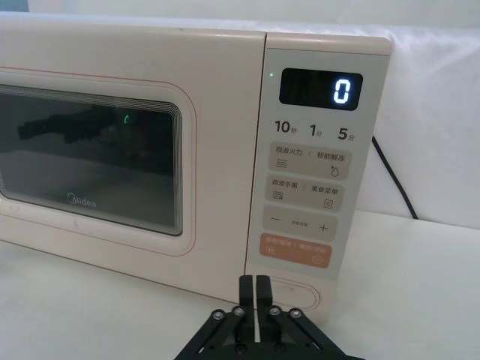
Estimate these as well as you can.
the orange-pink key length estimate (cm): 5.7
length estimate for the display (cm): 5.1
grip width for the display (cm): 2.3
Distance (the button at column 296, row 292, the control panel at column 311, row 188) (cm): 9.9
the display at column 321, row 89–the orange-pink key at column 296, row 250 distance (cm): 12.6
